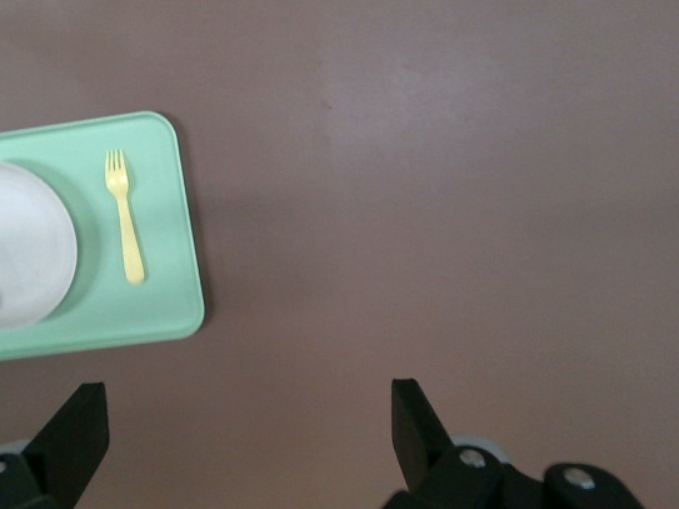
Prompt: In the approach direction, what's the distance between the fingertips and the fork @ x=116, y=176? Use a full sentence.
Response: Along the gripper's pointing direction, the fork @ x=116, y=176 lies ahead of the fingertips by 0.403 metres.

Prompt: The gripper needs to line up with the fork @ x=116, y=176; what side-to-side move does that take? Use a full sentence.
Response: Lining my fingers up with the fork @ x=116, y=176 takes a sideways move of 0.175 metres to the left.

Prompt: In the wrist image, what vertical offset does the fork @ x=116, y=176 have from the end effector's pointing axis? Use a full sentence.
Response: To bring the jaws onto the fork @ x=116, y=176 vertically in the wrist view, the gripper should travel 0.053 metres up.

